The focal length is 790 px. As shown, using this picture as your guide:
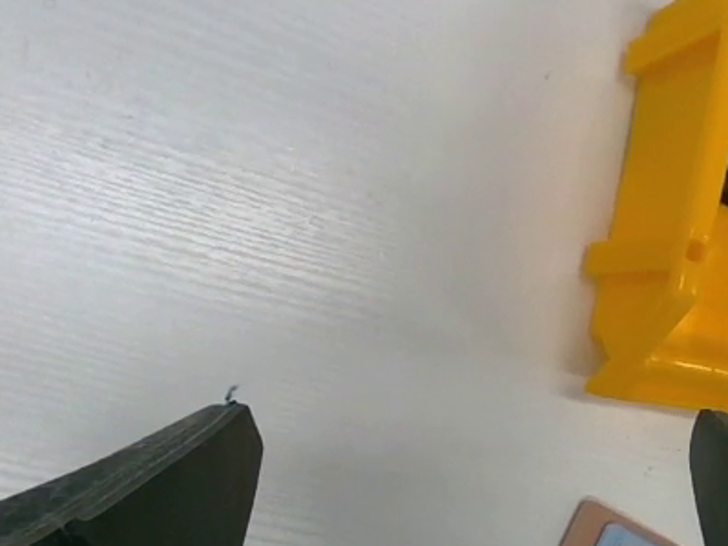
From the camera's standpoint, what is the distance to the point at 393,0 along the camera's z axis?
32.1cm

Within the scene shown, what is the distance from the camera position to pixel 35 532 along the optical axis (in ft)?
0.294

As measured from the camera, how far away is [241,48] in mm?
308

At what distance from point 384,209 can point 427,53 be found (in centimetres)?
6.5

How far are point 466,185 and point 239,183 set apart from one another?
3.47 inches

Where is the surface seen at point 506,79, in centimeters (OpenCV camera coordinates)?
(6.0, -8.0, 32.9)

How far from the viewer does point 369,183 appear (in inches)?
12.42

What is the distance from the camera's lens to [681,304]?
26.1cm

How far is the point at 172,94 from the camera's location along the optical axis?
11.88 inches

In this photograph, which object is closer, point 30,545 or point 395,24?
point 30,545

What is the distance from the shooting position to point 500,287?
0.325 meters

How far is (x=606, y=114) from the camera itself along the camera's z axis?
0.339m

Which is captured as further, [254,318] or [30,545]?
[254,318]

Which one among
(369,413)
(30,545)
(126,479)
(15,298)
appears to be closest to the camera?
(30,545)

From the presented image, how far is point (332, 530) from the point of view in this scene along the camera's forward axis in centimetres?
30.5

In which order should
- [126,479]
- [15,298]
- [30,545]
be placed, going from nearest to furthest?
[30,545]
[126,479]
[15,298]

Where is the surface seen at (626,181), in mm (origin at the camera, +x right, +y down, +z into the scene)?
(112, -39, 328)

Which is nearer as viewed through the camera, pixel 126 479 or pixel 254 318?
pixel 126 479

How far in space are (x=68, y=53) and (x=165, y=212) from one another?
0.061 m

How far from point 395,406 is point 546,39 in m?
0.166

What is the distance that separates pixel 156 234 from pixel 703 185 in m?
0.193

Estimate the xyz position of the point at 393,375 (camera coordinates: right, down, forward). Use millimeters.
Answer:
(12, 40, 313)

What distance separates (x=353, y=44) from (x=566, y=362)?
15.5 centimetres
